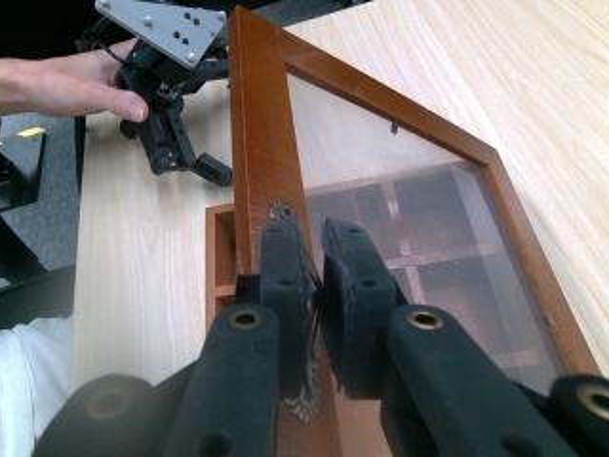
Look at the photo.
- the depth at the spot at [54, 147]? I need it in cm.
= 140
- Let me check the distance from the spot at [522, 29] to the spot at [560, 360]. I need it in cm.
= 32
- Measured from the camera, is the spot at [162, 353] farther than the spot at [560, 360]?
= yes
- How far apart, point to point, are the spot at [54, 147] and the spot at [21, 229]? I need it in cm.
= 33
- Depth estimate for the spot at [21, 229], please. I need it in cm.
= 125
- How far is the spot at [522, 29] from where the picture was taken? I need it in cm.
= 41
